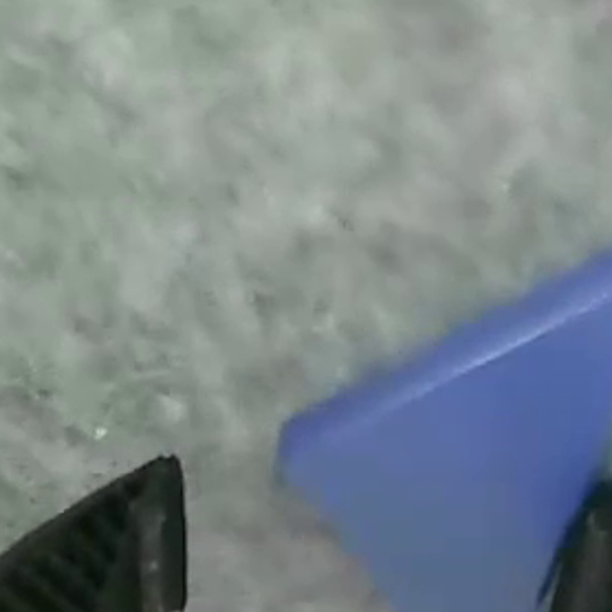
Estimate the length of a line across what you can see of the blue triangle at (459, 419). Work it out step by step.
Real size ≈ 2.7 cm
Edges: (366, 382), (597, 474)
Apparent size = √((597 − 366)² + (474 − 382)²) = 249 px
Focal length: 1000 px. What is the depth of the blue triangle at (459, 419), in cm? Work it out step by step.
Depth = focal length × real size ÷ apparent size = 1000 × 2.7 ÷ 249 = 10.8 cm
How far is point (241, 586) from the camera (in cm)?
13.3
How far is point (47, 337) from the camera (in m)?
0.12
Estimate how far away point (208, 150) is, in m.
0.11
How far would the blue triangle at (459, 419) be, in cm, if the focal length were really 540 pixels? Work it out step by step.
Depth = focal length × real size ÷ apparent size = 540 × 2.7 ÷ 249 = 5.9 cm
